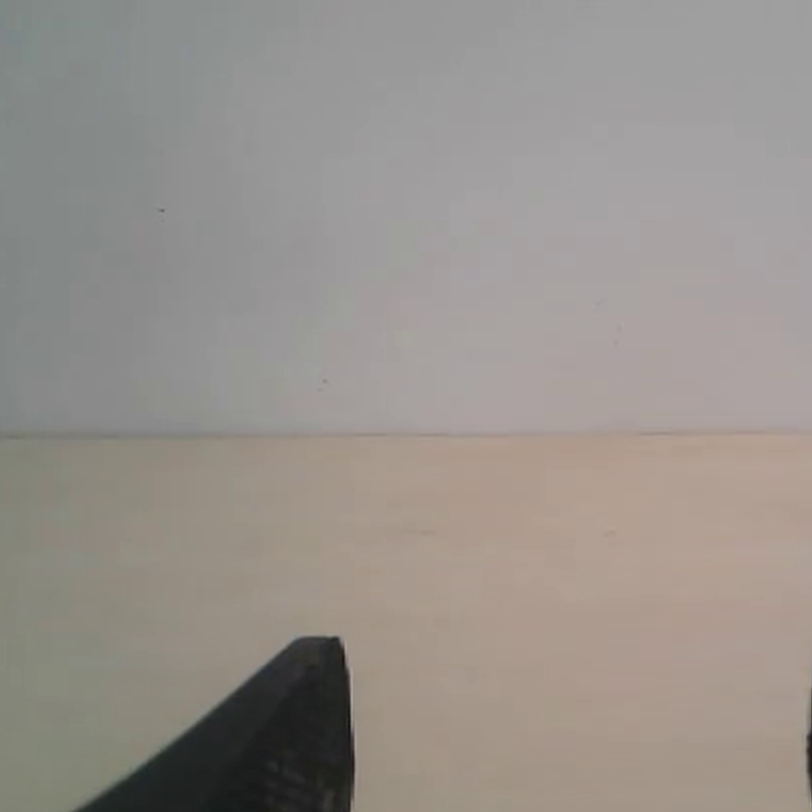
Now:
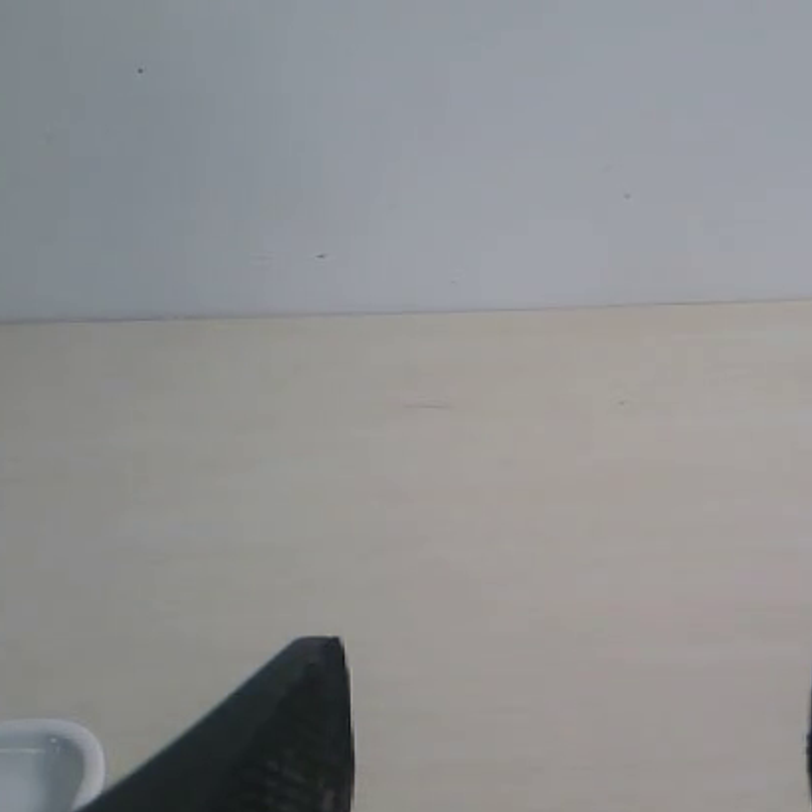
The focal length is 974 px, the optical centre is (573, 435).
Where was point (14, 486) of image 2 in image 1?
[23, 607]
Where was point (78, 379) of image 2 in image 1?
[88, 497]
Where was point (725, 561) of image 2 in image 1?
[712, 703]
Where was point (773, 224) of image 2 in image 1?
[760, 364]
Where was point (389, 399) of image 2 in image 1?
[389, 524]
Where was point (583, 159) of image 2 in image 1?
[581, 299]
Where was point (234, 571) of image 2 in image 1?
hidden
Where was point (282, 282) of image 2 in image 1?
[290, 404]
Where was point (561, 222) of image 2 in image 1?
[559, 356]
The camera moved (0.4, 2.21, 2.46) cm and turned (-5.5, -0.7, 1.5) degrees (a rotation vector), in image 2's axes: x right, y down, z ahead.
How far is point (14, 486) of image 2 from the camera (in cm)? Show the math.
Same point in image 1: (23, 607)
Lens distortion: small
Without the rotation = (23, 607) rotated by (5.5, 0.7, -1.5) degrees = (49, 525)
Parallax in y = 525 - 486 = 39 px
Pixels from centre = 525 - 435 = 90 px
Depth = (focal length · move down - pixels from centre · move ahead) / parallax = (974 · 2.21 - 90 · 2.46) / 39 = (2152.54 - 221.4) / 39 = 1931.14 / 39 = 49.5 cm
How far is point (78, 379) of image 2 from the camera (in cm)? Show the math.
Same point in image 1: (88, 497)
Lens distortion: small
Without the rotation = (88, 497) rotated by (5.5, 0.7, -1.5) degrees = (104, 416)
Parallax in y = 416 - 379 = 37 px
Pixels from centre = 416 - 435 = -19 px
Depth = (focal length · move down - pixels from centre · move ahead) / parallax = (974 · 2.21 - (-19) · 2.46) / 37 = (2152.54 - (-46.74)) / 37 = 2199.28 / 37 = 59.4 cm
